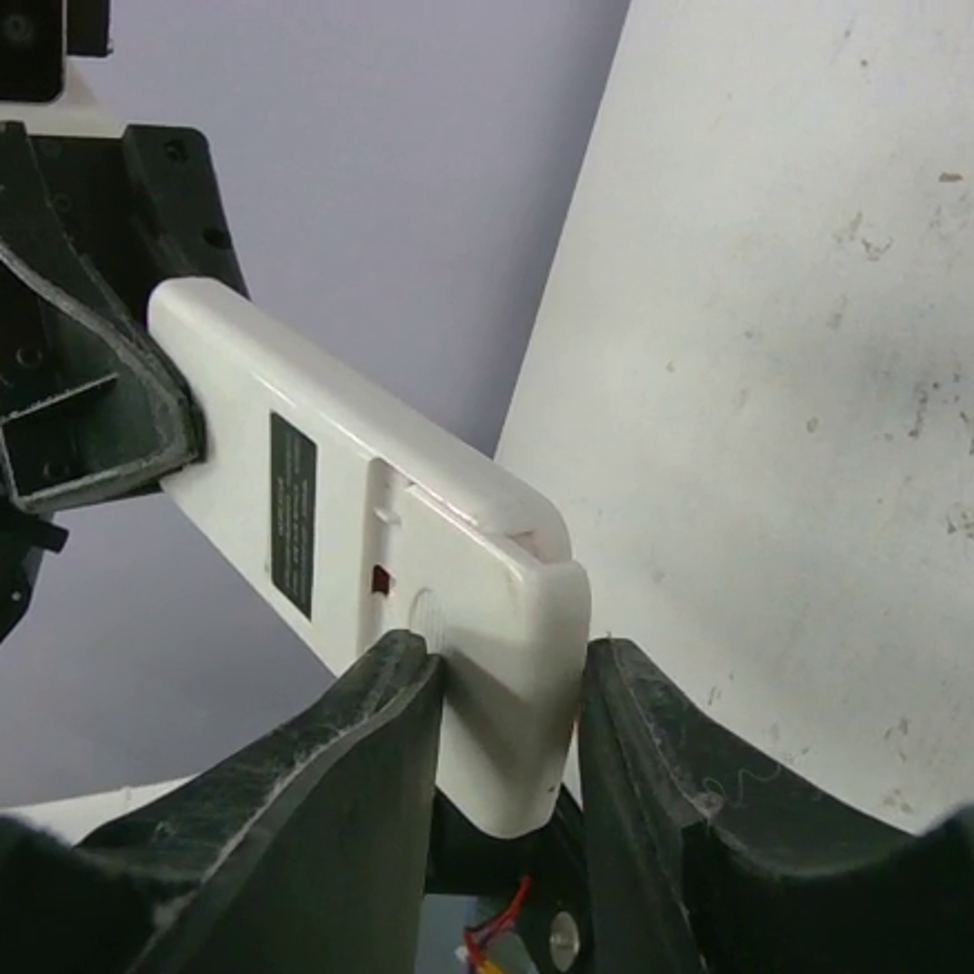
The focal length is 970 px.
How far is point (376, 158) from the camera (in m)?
0.713
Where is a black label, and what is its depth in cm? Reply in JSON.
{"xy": [294, 450], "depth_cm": 17.4}
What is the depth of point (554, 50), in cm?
72.8
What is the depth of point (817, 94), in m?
0.464
